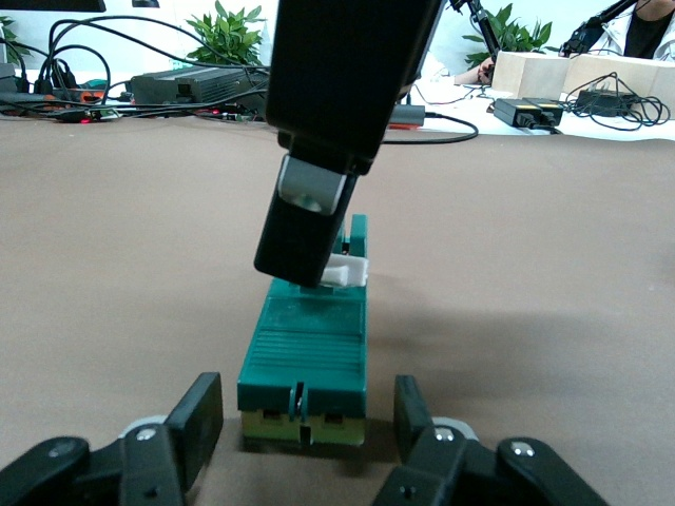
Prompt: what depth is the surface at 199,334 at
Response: Roughly 19.8 cm.

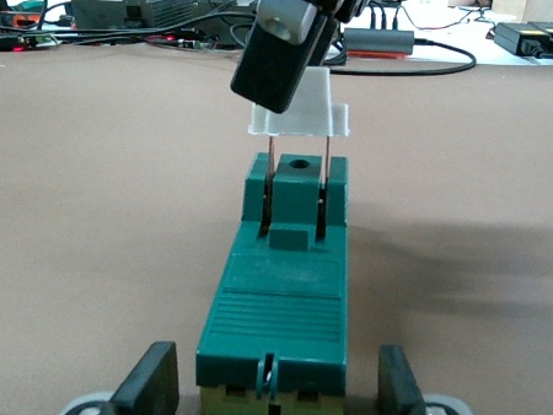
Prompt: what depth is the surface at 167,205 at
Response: Roughly 27.1 cm.

